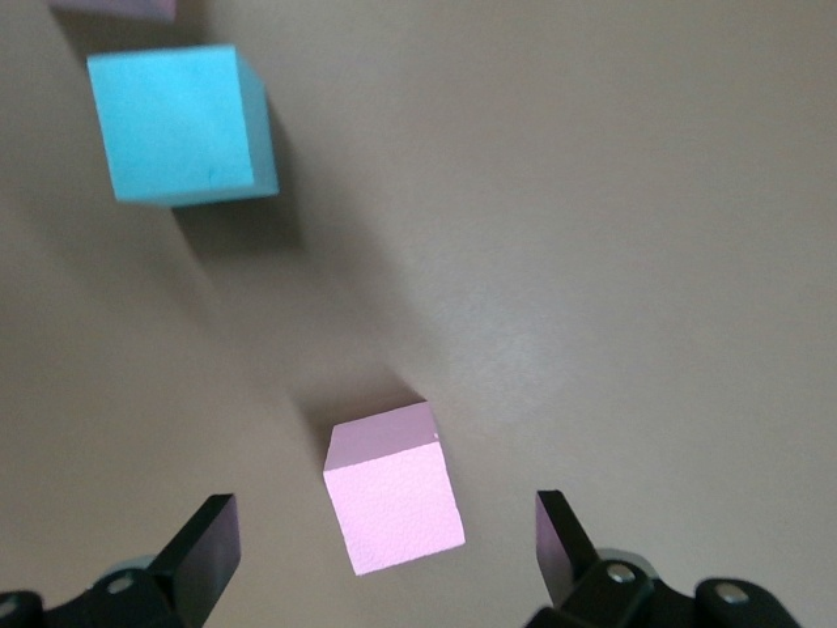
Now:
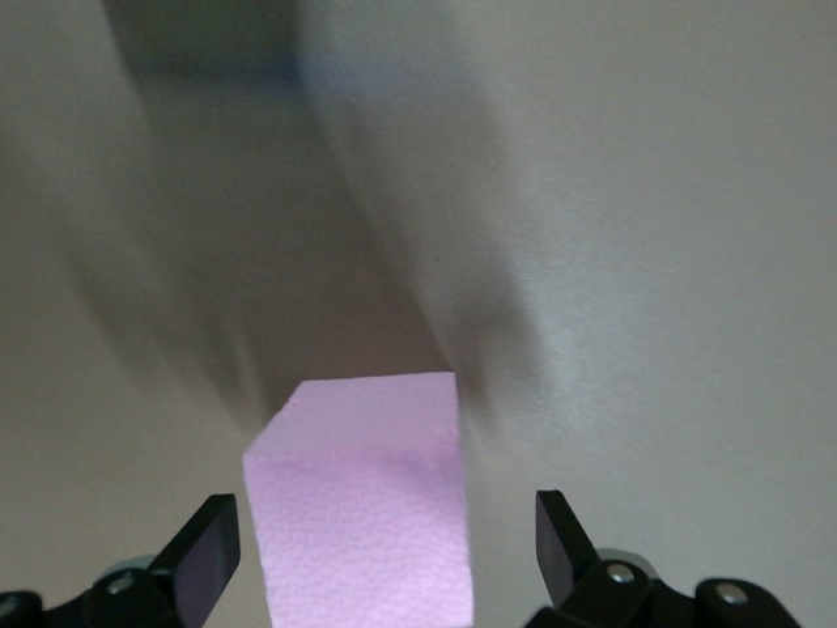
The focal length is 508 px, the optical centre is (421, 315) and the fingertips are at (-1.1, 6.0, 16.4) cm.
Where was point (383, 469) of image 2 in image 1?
[401, 465]
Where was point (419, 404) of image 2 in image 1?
[411, 426]
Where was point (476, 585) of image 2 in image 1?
[463, 519]
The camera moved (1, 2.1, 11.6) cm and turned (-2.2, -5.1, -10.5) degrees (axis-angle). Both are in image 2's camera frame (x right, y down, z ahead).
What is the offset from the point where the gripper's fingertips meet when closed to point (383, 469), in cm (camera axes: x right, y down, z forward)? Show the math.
In image 1: (401, 465)
Lens distortion: small
Without the rotation = (401, 465) rotated by (2.2, 5.1, 10.5) degrees = (421, 442)
Disparity in x = 421 - 383 = 38 px
Pixels from centre = 421 - 421 = 0 px
Depth = (focal length × move right - pixels from centre × move ahead) / disparity = (508 × 1 - 0 × 11.6) / 38 = (508 - 0) / 38 = 508 / 38 = 13.4 cm
Right of the camera = (x - centre x) × depth / focal length = (383 - 421) × 13.4 / 508 = -1.0 cm
Down from the camera = (y - centre y) × depth / focal length = (469 - 315) × 13.4 / 508 = 4.1 cm
From the fingertips = (right, down, depth) - fingertips = (-1.0, 4.1, 13.4) - (-1.1, 6.0, 16.4) = (0.1, -1.9, -3.0) cm
Would the fingertips close on that exact spot? no
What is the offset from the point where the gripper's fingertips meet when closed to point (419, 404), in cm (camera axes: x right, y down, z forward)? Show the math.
In image 1: (411, 426)
Lens distortion: small
Without the rotation = (411, 426) rotated by (2.2, 5.1, 10.5) degrees = (438, 406)
Disparity in x = 438 - 419 = 19 px
Pixels from centre = 438 - 421 = 17 px
Depth = (focal length × move right - pixels from centre × move ahead) / disparity = (508 × 1 - 17 × 11.6) / 19 = (508 - 197.2) / 19 = 310.8 / 19 = 16.4 cm
Right of the camera = (x - centre x) × depth / focal length = (419 - 421) × 16.4 / 508 = -0.1 cm
Down from the camera = (y - centre y) × depth / focal length = (404 - 315) × 16.4 / 508 = 2.9 cm
From the fingertips = (right, down, depth) - fingertips = (-0.1, 2.9, 16.4) - (-1.1, 6.0, 16.4) = (1.0, -3.1, 0.0) cm
Would the fingertips close on that exact spot? no
